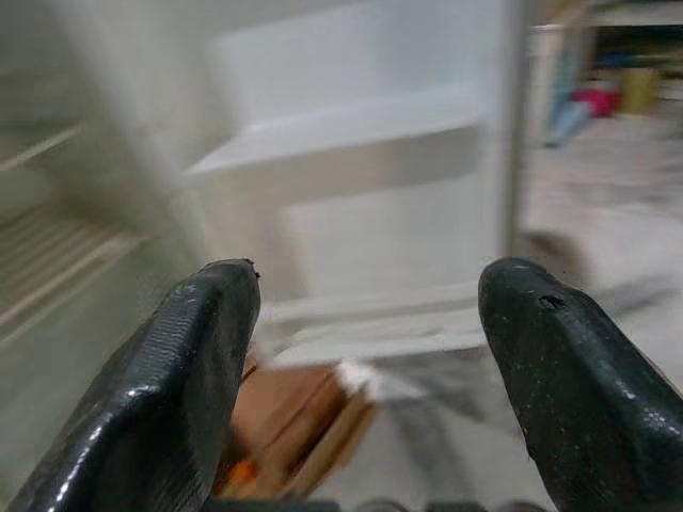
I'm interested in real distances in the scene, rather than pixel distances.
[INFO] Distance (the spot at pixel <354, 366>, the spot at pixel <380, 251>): 47.8 centimeters
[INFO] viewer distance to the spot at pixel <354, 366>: 100.8 centimeters
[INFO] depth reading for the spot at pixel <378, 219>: 57.8 centimeters
